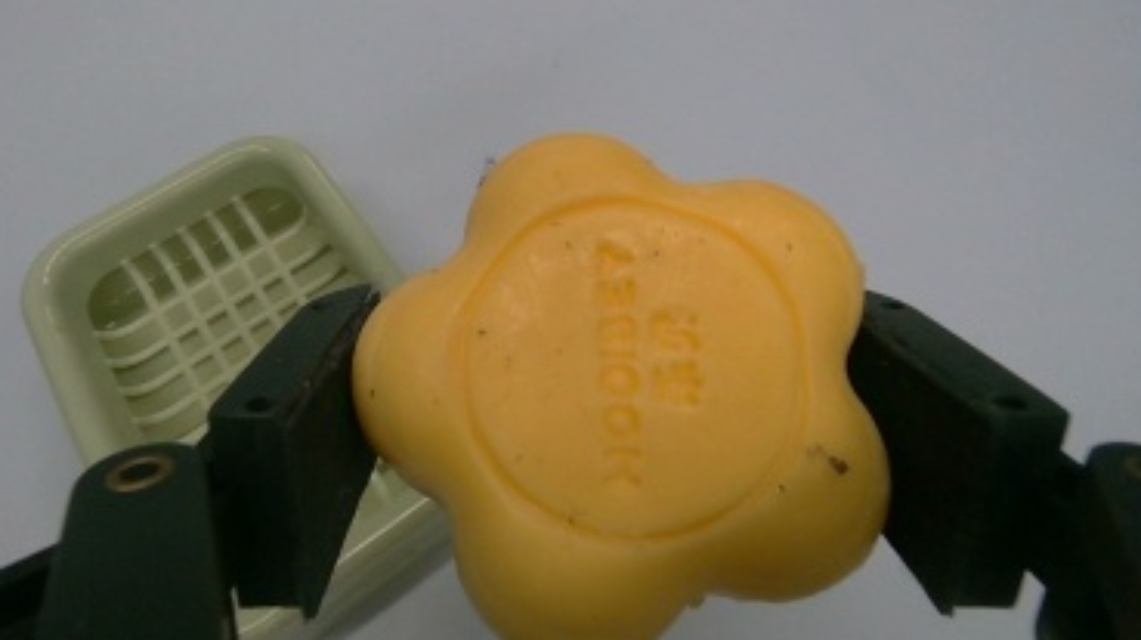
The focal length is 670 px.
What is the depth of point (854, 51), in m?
0.25
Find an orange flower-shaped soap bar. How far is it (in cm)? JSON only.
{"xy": [604, 394], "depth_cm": 6.3}
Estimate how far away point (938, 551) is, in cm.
7.0
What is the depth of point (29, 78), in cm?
25.0
